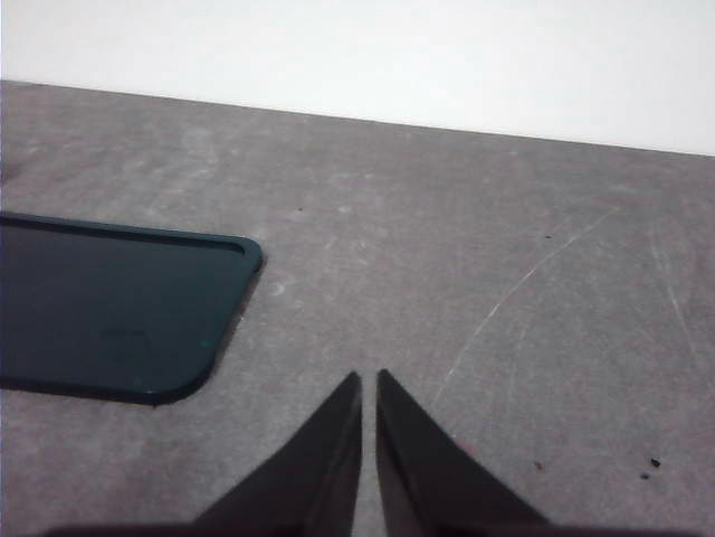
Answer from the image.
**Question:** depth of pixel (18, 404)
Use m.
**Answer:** I'd estimate 0.254 m.

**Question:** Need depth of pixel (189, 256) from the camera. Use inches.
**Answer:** About 14.6 in from the camera.

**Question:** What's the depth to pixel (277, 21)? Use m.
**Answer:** About 0.643 m.

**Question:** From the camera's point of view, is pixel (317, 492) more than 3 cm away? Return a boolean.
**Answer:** true

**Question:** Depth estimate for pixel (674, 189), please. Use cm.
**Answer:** The depth is 58.7 cm.

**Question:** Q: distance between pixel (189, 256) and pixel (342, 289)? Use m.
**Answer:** About 0.116 m, straight-line.

